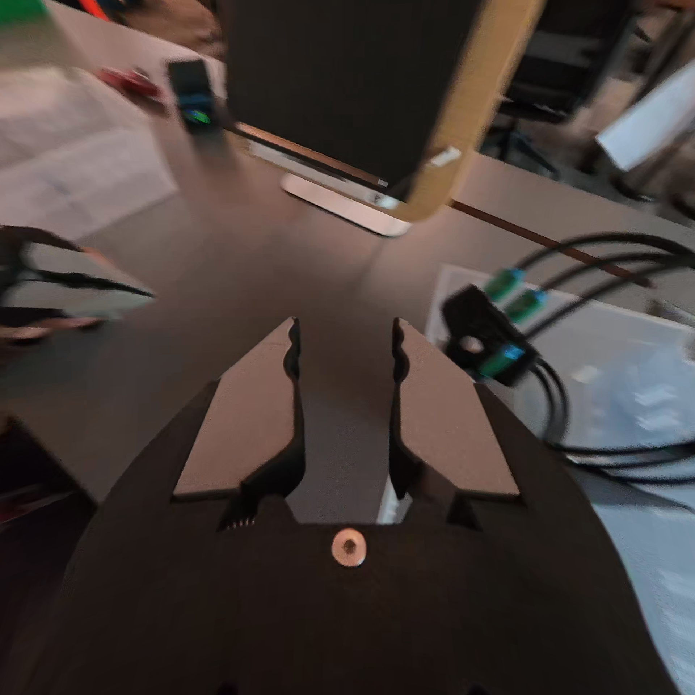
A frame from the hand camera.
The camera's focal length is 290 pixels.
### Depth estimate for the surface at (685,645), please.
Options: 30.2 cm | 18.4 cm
18.4 cm

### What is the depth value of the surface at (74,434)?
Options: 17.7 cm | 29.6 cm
29.6 cm

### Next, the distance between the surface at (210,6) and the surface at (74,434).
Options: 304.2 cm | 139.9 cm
304.2 cm

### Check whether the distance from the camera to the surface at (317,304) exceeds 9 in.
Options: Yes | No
Yes

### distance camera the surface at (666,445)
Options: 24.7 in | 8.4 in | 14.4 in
8.4 in

